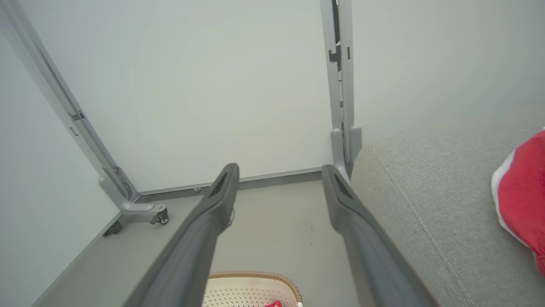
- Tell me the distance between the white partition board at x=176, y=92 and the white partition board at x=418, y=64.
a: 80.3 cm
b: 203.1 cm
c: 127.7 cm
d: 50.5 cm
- a
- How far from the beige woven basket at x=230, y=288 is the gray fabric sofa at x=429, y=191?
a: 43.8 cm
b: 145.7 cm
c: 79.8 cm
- a
